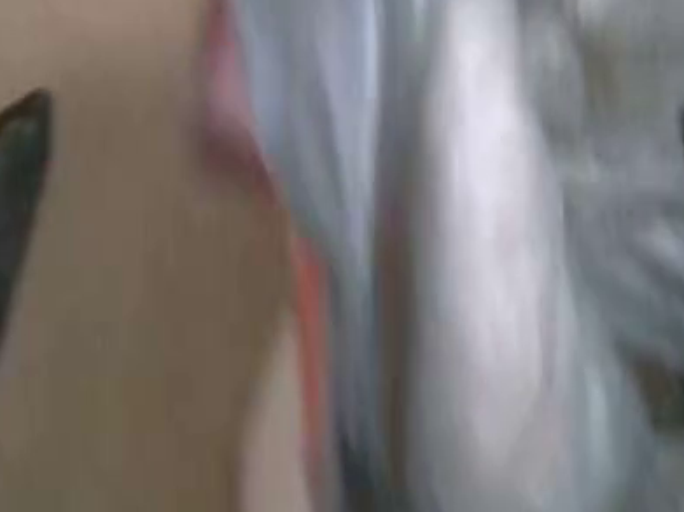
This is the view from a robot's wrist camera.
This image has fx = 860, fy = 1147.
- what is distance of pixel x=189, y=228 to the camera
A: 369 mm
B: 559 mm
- A
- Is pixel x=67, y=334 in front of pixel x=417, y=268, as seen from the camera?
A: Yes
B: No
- B
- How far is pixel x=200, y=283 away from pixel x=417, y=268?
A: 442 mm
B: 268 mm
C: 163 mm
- B
